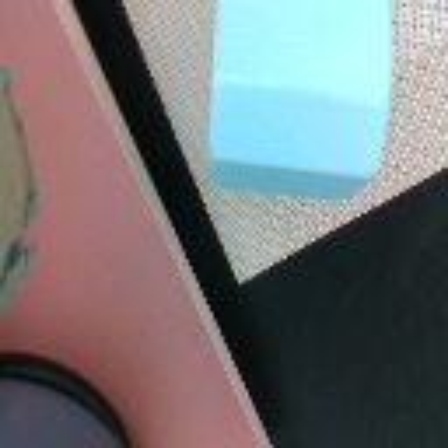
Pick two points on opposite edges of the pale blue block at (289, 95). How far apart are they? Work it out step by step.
True size ≈ 4.5 cm
Opposite edges: (215, 92), (390, 101)
Apparent size = √((390 − 215)² + (101 − 92)²) = 175 px
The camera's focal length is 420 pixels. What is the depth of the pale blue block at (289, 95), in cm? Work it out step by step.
Depth = focal length × true size ÷ apparent size = 420 × 4.5 ÷ 175 = 10.8 cm
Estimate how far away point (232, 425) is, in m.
0.20
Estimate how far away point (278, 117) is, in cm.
11.1
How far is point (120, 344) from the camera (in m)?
0.18
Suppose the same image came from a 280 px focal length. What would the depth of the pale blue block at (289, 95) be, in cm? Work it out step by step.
Depth = focal length × true size ÷ apparent size = 280 × 4.5 ÷ 175 = 7.2 cm
